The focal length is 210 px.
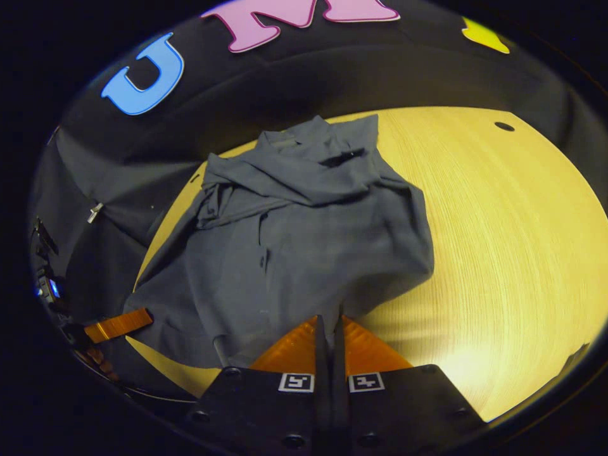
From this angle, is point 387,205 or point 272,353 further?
point 387,205

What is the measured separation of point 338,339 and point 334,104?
56.4cm

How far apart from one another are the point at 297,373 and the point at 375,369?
0.035 m

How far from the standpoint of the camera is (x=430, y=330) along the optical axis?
0.145m

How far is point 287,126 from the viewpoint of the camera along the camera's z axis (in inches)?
21.27

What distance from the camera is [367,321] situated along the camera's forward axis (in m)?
0.180

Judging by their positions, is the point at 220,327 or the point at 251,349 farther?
the point at 220,327

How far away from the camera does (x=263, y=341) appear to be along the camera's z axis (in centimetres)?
19.8

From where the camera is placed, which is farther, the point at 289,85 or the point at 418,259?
the point at 289,85

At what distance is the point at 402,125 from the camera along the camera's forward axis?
0.372m

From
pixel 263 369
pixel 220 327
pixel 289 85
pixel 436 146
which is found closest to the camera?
pixel 263 369

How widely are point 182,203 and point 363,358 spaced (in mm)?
660

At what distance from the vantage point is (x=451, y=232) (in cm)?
19.5

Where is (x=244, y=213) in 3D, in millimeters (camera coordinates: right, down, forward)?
(-107, -29, 353)

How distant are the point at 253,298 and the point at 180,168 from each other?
2.458 feet

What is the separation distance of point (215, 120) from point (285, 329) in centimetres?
61.7

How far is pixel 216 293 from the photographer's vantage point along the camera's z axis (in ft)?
0.874

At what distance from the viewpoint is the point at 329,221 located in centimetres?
27.3

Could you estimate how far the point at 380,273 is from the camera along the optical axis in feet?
0.650

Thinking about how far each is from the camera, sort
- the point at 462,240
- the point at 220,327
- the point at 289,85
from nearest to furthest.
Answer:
the point at 462,240 → the point at 220,327 → the point at 289,85

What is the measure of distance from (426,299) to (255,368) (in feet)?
0.572

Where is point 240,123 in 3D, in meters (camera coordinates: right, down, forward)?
(-0.199, -0.350, 0.519)

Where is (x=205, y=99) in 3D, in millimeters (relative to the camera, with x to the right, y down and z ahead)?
(-279, -388, 399)
